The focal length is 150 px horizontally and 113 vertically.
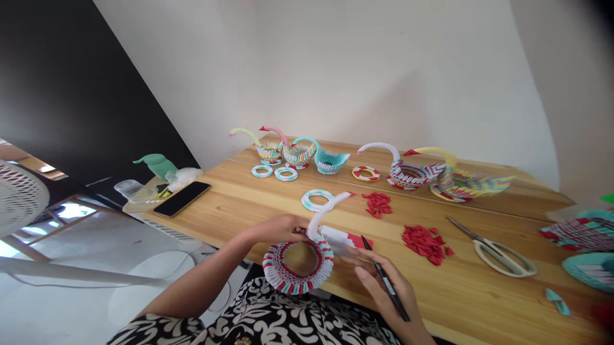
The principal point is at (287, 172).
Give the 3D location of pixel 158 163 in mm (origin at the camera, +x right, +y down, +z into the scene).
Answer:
(-493, -44, 577)

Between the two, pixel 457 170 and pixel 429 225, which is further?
pixel 457 170

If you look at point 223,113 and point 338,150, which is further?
point 338,150

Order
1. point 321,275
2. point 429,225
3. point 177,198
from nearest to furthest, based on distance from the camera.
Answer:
point 321,275 → point 429,225 → point 177,198

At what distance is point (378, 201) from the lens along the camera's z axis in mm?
469

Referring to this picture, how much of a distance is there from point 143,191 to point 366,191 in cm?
81.4

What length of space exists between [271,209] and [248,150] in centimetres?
46.3

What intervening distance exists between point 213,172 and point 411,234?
679 mm

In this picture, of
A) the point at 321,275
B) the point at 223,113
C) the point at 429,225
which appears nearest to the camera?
the point at 321,275

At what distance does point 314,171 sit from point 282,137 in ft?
0.725

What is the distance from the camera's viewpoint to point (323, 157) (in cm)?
61.3

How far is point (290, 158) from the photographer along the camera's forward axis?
0.587 meters

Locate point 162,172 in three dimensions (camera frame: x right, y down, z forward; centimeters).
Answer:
(-48.7, 0.3, 58.8)

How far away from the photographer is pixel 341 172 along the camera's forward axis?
24.06 inches

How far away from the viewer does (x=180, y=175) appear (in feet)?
1.882

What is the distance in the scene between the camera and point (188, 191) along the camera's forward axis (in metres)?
0.509

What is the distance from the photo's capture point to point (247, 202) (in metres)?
0.468

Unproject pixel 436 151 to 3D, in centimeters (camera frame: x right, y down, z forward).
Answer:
(43.2, -7.5, 43.2)

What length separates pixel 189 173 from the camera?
0.590 m

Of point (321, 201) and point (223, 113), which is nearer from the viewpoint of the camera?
point (321, 201)

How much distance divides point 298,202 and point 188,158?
1058 mm

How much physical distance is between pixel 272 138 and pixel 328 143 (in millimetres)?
339

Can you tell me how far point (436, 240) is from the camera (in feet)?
1.195
